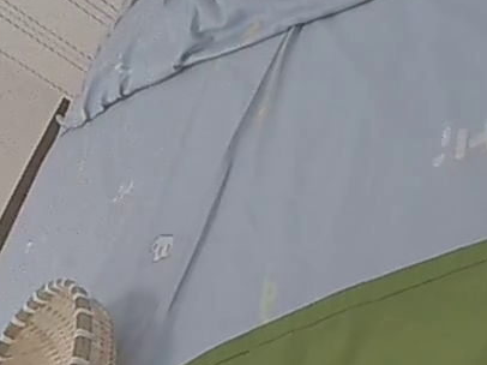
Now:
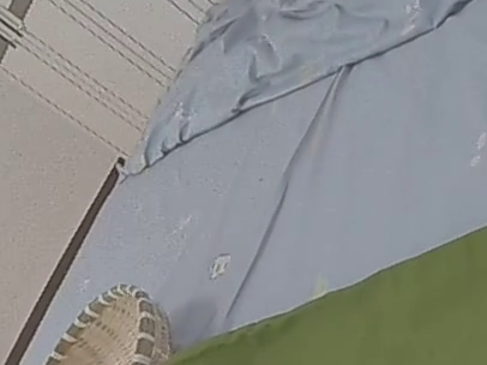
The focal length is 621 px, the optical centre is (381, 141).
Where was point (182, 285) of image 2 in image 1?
[123, 269]
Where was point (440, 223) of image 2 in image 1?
[400, 233]
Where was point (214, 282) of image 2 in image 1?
[155, 268]
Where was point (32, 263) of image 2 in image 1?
out of view
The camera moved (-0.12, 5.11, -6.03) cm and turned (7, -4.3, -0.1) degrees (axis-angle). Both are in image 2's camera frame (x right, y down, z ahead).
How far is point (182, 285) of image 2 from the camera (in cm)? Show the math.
Same point in image 1: (123, 269)
Lens distortion: too large to triangulate
Depth by eye ≈ 76.5 cm
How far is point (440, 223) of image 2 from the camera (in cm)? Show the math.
Same point in image 1: (400, 233)
Lens distortion: small
Without the rotation = (400, 233) rotated by (-7, 4.3, 0.1) degrees = (448, 313)
Disparity in y = 313 - 223 = 90 px
Pixels from centre = 313 - 141 = 172 px
Depth = (focal length × move down - pixels from centre × move ahead) / disparity = (621 × 5.11 - 172 × (-6.03)) / 90 = (3173.31 - (-1037.16)) / 90 = 4210.47 / 90 = 46.8 cm
